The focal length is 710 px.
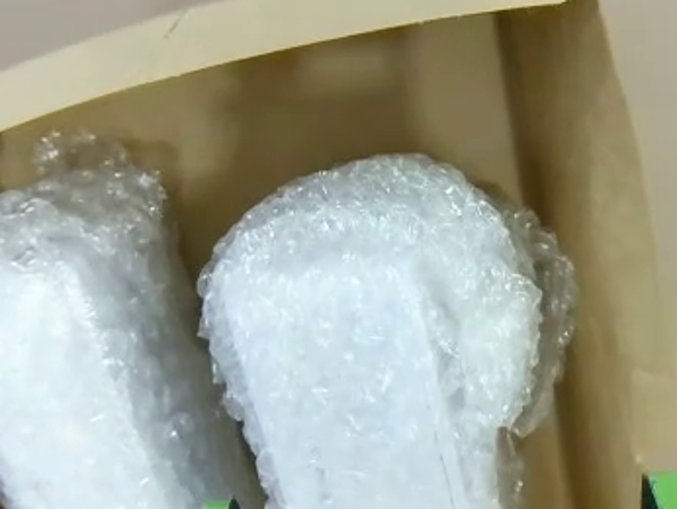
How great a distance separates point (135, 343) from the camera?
175mm

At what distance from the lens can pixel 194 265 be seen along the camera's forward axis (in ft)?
0.78

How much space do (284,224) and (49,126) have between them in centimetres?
11.5

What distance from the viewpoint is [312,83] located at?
8.91 inches

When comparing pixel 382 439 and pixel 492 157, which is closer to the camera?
pixel 382 439

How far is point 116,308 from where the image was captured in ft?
0.56

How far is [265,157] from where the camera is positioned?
230mm

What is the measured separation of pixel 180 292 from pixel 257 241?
57 mm

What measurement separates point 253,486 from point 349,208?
0.10m

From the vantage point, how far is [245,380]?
6.51 inches

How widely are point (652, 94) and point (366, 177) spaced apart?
123 millimetres

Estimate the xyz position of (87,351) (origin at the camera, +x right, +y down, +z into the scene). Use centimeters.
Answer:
(-6.2, 2.3, 16.6)

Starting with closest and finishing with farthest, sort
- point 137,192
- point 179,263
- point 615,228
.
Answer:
point 615,228, point 137,192, point 179,263

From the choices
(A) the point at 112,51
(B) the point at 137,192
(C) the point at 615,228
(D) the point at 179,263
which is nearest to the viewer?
(A) the point at 112,51

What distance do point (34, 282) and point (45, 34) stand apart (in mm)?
110

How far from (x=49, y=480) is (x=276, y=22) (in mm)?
125

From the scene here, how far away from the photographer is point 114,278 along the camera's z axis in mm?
172

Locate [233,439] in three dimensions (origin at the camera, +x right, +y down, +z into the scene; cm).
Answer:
(-3.3, 5.6, 21.0)

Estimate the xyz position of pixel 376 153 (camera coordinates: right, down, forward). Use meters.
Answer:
(0.012, -0.033, 0.230)

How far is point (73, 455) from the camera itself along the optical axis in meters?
0.17

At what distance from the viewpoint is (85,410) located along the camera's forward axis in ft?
0.55

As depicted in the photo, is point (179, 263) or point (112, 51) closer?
point (112, 51)

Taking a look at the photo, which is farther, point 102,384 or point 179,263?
point 179,263
